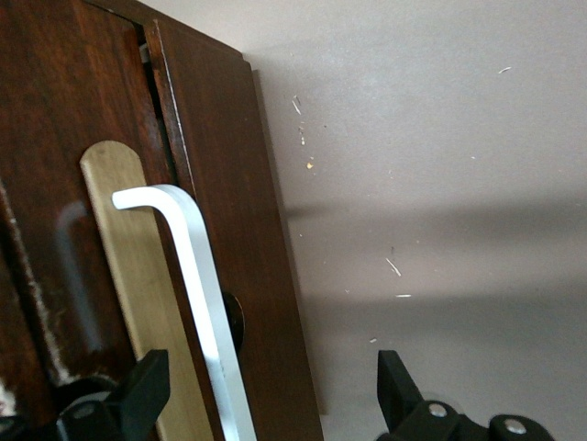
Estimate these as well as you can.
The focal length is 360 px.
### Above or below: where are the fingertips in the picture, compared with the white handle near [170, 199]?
The fingertips appear below the white handle near [170, 199] in the picture.

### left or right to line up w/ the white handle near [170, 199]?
Left, judging by the image.

